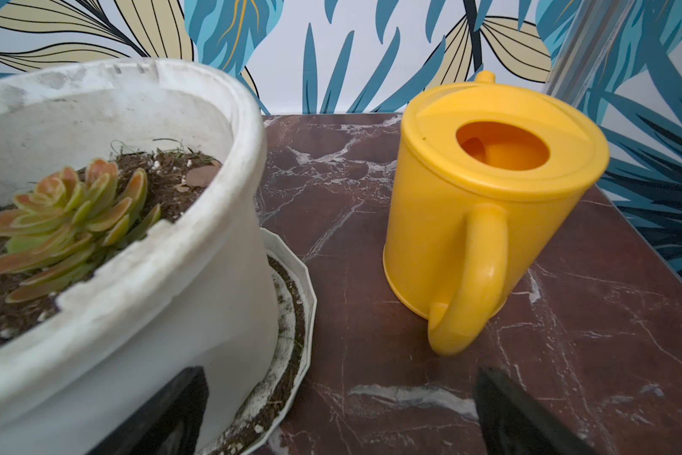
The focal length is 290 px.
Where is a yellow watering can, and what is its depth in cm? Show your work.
Position in the image: (541, 163)
Endpoints: (399, 150), (537, 254)
Size in the image = sqrt((537 - 399)**2 + (254 - 150)**2) = 173 px
True size ~ 8.5 cm
Distance from the camera = focal length * true size / size in the image = 290 * 8.5 / 173 = 14.2 cm
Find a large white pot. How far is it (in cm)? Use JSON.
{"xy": [57, 374], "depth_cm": 5.1}
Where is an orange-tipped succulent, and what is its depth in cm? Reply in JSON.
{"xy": [69, 225], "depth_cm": 10.9}
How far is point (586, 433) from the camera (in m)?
0.158
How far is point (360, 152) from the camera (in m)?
0.338
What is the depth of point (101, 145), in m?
0.162
